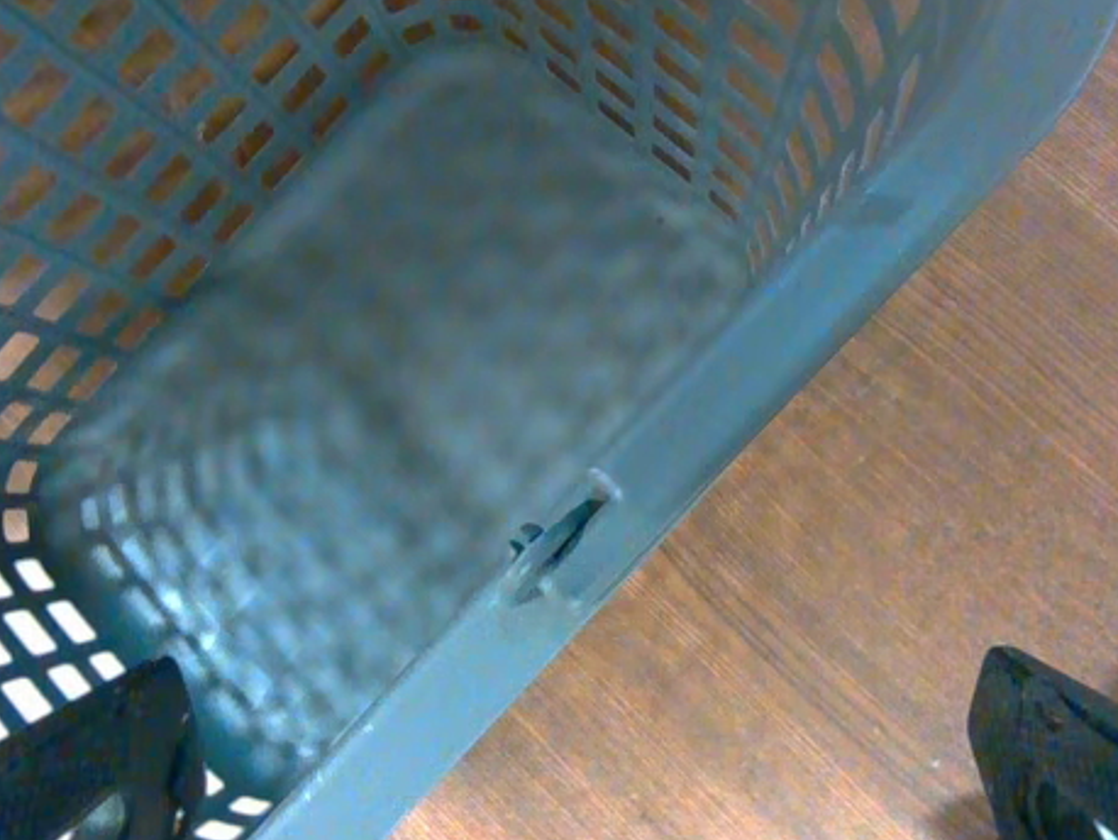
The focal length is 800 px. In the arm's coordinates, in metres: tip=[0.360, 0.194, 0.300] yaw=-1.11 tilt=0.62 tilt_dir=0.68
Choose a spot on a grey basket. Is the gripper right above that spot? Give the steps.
Grey basket: at (67, 123)
Going straight down, the gripper lands at: (681, 577)
Error right in the image ≈ -0.216 m
Error up in the image ≈ 0.169 m
Image right, in the arm's axes = (cos(yaw), sin(yaw)) = (cos(-1.11), sin(-1.11)) = (0.445, -0.896)
Image up, in the arm's axes = (-sin(yaw), cos(yaw)) = (0.896, 0.445)
Move = error right × image right + error up × image up = -0.216 × (0.445, -0.896) + 0.169 × (0.896, 0.445) = (0.055, 0.269) m
New position = tip + move = (0.360, 0.194) + (0.055, 0.269) = (0.415, 0.463) m
Distance to move = √(0.055² + 0.269²) = 0.275 m
Lined up (within 0.02 m)? 0.275 ≥ 0.02, so no
